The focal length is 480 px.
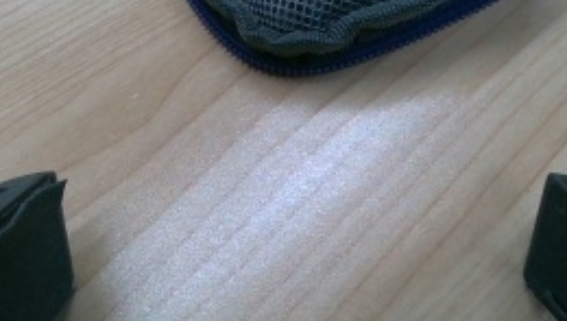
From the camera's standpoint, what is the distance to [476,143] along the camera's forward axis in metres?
0.112

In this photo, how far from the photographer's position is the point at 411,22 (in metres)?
0.111

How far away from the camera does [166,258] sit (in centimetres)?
9.7

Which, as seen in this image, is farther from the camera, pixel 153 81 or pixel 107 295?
pixel 153 81

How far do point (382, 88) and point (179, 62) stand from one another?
0.050 meters

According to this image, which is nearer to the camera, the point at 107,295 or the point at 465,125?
the point at 107,295

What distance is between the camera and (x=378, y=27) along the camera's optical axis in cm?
10.7

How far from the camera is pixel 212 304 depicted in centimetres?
9.3

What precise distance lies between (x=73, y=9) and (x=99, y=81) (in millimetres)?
25

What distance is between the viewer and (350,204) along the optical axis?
0.340ft

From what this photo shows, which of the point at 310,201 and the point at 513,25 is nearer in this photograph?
the point at 310,201

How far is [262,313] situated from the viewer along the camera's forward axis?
0.092m

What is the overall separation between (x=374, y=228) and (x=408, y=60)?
0.046 meters

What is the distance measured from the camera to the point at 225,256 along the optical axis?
0.097 meters

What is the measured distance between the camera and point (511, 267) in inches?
3.89

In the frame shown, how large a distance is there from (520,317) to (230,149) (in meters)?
0.070

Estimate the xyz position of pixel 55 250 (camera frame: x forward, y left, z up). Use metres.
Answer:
(0.079, 0.039, -0.015)

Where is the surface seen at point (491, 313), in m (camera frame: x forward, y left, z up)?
(0.094, -0.042, -0.031)

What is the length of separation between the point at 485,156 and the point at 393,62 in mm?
32

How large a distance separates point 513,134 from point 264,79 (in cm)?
6.0

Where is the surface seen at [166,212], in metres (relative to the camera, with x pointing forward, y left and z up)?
(0.101, 0.025, -0.011)
